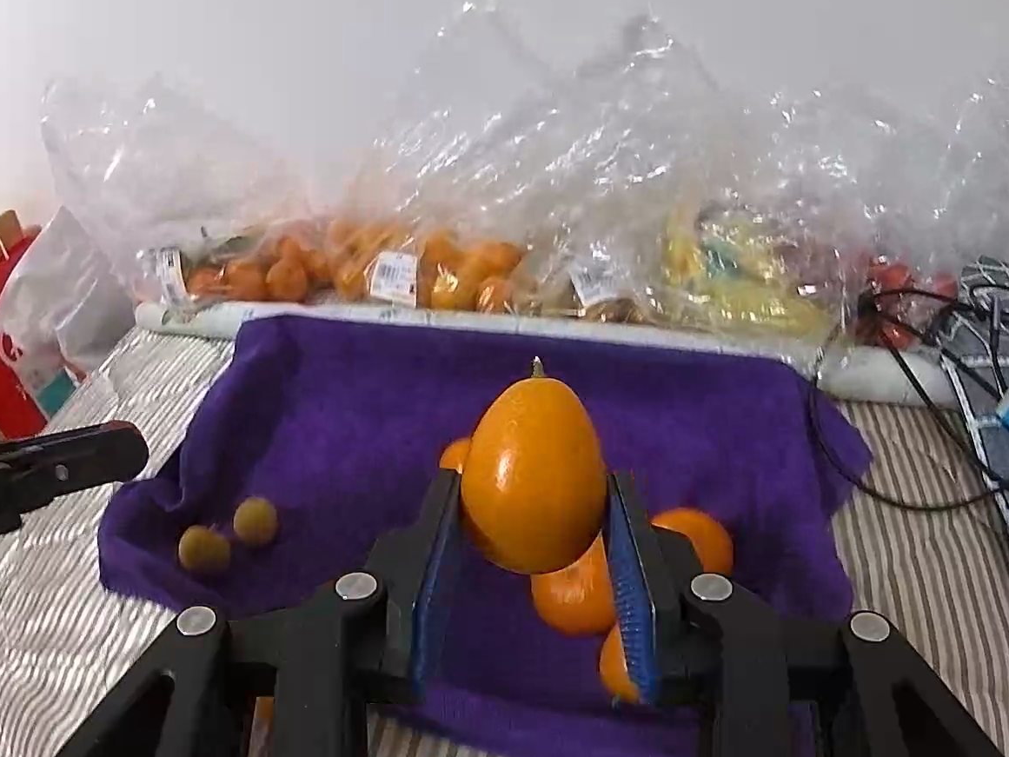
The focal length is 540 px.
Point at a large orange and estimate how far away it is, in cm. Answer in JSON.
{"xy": [534, 466], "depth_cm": 10.2}
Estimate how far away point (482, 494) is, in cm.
10.3
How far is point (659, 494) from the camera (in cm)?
25.0
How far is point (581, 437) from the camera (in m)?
0.11
